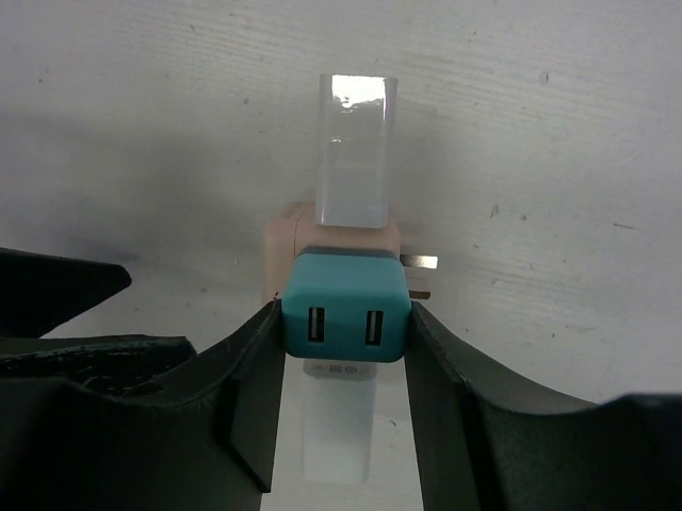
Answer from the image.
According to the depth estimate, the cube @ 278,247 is 169 millimeters from the camera.
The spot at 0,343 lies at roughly 121 millimeters from the camera.
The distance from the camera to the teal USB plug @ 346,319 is 129 millimeters.
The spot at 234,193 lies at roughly 229 millimeters from the camera.
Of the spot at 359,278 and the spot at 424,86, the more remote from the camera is the spot at 424,86.
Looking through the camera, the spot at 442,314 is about 234 millimeters away.
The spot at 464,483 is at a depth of 72 millimeters.
